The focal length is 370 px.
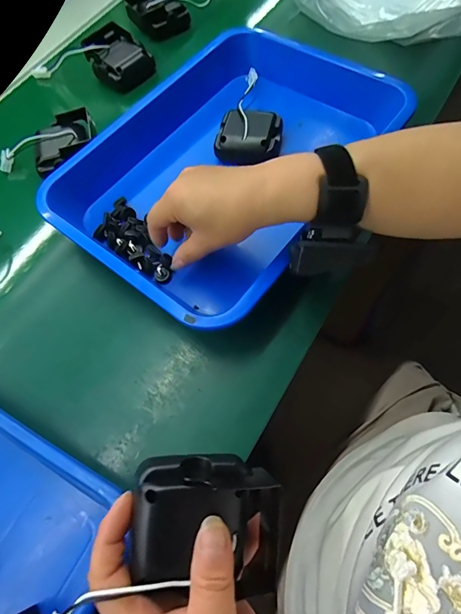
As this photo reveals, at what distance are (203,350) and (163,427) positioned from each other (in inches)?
2.95

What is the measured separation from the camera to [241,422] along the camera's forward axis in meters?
0.308

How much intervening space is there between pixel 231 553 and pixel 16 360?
0.277m

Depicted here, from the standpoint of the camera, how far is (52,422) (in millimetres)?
326

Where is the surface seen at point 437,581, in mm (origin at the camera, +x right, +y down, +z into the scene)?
(108, 144, 192)

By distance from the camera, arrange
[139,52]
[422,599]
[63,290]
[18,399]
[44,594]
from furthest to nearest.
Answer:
[139,52] > [63,290] > [18,399] > [44,594] > [422,599]

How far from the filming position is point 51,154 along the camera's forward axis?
1.411 ft

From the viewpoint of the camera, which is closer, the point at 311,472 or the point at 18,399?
the point at 18,399

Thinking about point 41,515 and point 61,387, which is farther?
point 61,387

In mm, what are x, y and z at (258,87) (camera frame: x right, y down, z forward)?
(37, -290, 486)

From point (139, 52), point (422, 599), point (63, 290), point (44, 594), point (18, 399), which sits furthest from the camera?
point (139, 52)

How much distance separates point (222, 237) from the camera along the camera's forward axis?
0.302 meters

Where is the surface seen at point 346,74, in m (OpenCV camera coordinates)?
(0.137, -0.276, 0.436)

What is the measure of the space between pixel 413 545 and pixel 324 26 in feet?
2.042

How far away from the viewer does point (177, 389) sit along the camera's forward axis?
32.7cm

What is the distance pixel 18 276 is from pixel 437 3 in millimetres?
666

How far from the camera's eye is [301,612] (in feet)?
1.122

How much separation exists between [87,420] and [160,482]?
15.4cm

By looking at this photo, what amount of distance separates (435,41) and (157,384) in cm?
57.0

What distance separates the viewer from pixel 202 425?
0.310 meters

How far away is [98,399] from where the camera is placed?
0.332m

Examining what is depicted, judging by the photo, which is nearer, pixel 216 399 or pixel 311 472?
pixel 216 399

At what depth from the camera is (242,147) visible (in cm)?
40.8
